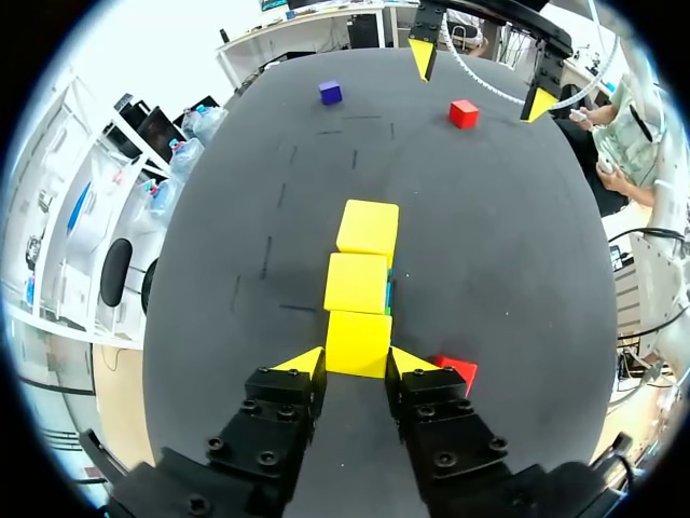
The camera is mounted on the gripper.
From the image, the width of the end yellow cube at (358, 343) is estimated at 0.031 m.
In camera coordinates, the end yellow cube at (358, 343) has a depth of 0.106 m.
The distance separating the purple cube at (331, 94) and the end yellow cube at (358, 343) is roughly 0.360 m.
